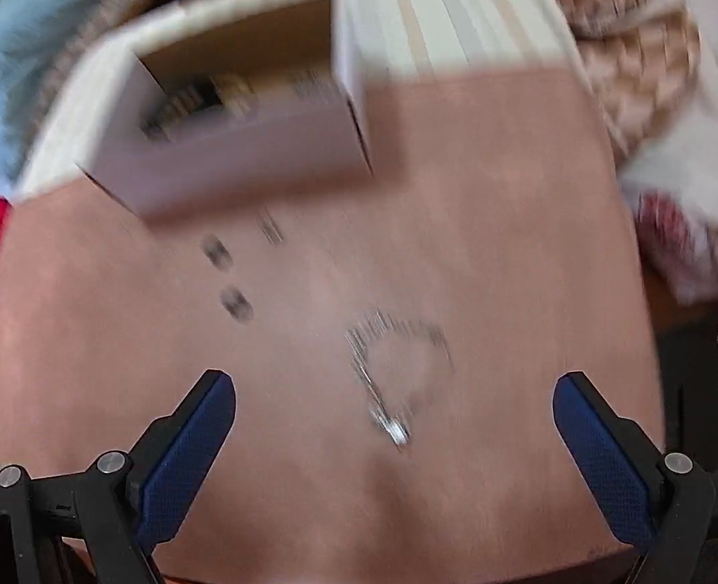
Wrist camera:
Between the spot at (572, 560) and the spot at (514, 120), the one that comes first in depth is the spot at (572, 560).
Between the spot at (417, 526) and the spot at (617, 515), the one that comes first in depth is the spot at (617, 515).
Measured in 3D, the distance from the spot at (152, 155) to the spot at (417, 526) is 24.8cm.
The range from the camera to the spot at (388, 175) is 24.6cm.
A straight line from the spot at (617, 515) to the spot at (572, 560) would be 13.9cm long.
The spot at (150, 372) appears at a camera distance of 23.8cm.
Seen from the camera, the spot at (152, 155) lies at a depth of 21.3cm.
